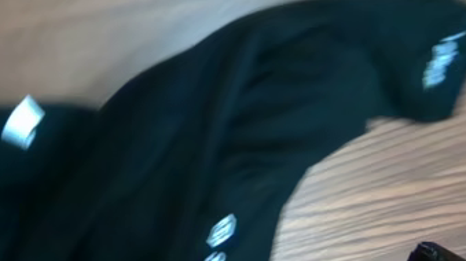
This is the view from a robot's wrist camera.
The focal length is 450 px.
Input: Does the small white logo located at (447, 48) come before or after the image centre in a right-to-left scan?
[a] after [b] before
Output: b
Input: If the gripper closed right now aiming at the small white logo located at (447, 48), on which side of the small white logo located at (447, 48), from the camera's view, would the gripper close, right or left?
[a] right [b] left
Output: b
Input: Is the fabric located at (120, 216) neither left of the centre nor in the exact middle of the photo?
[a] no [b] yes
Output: a
